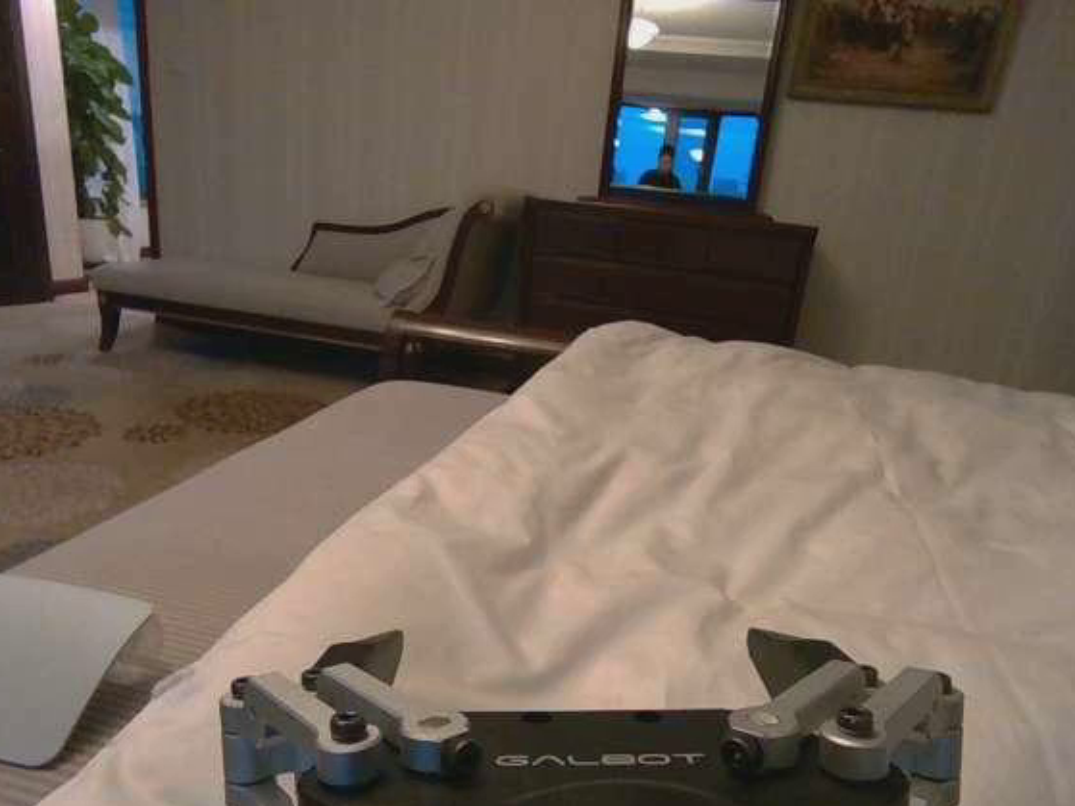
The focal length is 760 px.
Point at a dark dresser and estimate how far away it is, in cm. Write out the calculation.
Position in the image: (706, 274)
Edge pixels: (522, 264), (804, 280)
Size in pixels = √((804 - 522)² + (280 - 264)²) = 282 px
Real size ≈ 110.8 cm
Depth = focal length · real size / size in pixels = 760 · 110.8 / 282 = 298.6 cm
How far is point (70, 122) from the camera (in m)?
4.314
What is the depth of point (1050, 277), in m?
3.139
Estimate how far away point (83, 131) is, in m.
4.406
